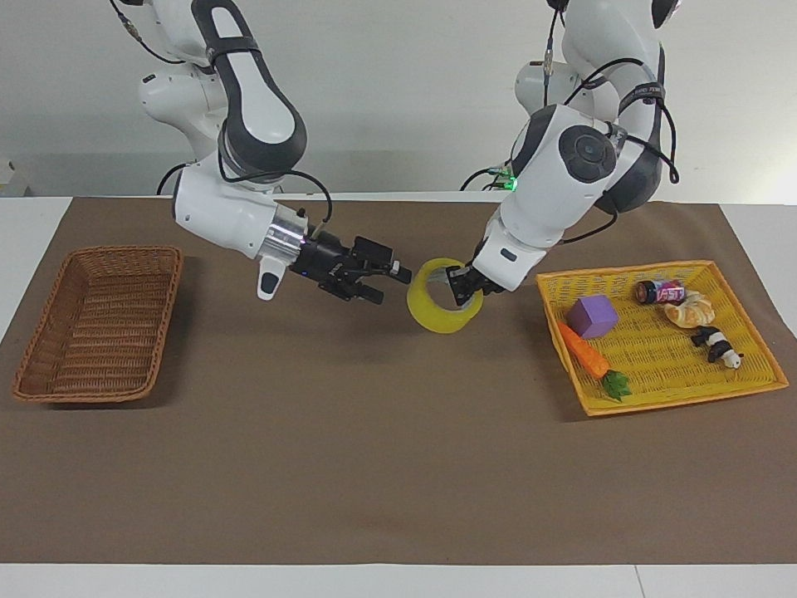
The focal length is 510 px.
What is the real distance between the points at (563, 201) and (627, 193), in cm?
12.1
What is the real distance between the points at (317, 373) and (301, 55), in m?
1.095
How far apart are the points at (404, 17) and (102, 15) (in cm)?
86.8
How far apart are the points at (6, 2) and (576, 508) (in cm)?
189.1
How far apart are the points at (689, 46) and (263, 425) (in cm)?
171.3
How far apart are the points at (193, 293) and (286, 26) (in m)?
0.910
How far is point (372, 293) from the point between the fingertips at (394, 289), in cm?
4.7
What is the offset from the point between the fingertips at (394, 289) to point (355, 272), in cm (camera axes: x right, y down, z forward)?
-5.9, -2.3, -5.4
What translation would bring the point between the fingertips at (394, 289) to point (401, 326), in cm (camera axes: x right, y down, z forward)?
2.1, 7.1, 23.9
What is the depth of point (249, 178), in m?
0.671
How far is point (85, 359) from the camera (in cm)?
96.4
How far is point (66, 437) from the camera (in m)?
0.888
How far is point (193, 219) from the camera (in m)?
0.666
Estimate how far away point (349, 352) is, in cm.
99.7
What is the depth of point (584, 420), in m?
0.921
